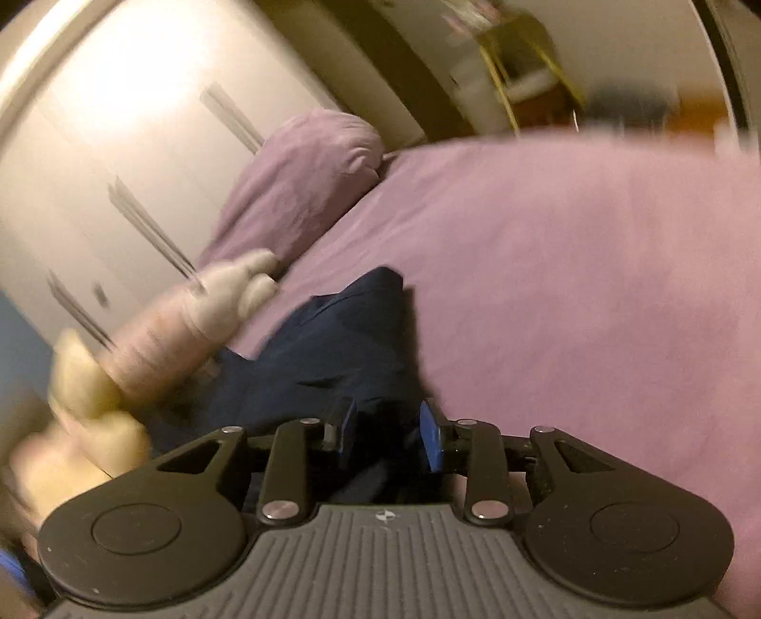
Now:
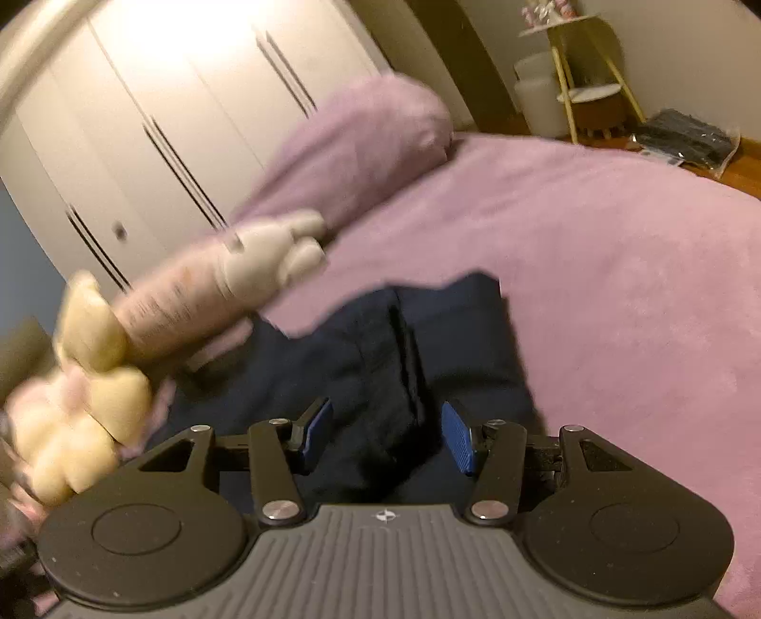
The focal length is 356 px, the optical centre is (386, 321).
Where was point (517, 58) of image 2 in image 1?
[451, 66]
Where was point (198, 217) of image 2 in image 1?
[170, 270]
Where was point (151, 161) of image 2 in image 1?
[120, 223]
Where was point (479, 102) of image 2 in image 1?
[427, 116]
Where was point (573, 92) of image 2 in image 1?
[510, 88]
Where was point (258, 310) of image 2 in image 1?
[226, 344]
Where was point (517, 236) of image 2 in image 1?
[423, 233]
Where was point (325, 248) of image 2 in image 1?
[279, 279]
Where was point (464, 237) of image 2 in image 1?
[383, 245]
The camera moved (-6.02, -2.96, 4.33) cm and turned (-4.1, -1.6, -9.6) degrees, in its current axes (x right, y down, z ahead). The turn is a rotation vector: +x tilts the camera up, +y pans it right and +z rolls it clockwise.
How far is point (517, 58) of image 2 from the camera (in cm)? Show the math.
Same point in image 1: (451, 66)
Lens distortion: too large to triangulate
Estimated depth ≈ 191.6 cm
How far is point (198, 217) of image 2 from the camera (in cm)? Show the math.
Same point in image 1: (170, 270)
Lens distortion: too large to triangulate
Estimated depth ≈ 183.0 cm
